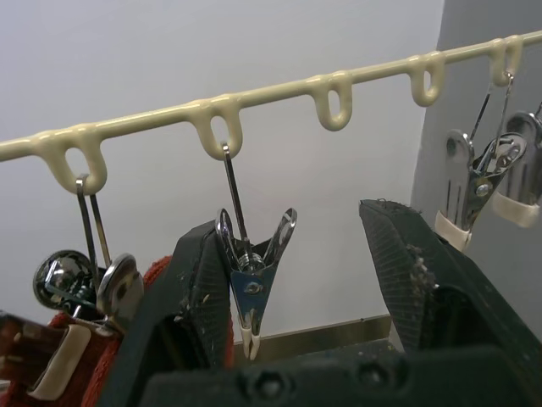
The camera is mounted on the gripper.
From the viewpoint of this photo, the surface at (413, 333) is 7.0 cm away.
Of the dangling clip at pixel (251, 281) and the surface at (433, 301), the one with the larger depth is the dangling clip at pixel (251, 281).
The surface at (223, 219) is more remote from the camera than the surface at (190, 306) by 3.7 cm.
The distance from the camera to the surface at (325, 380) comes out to 5.2 cm.
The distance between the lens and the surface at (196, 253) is 8.1 cm.
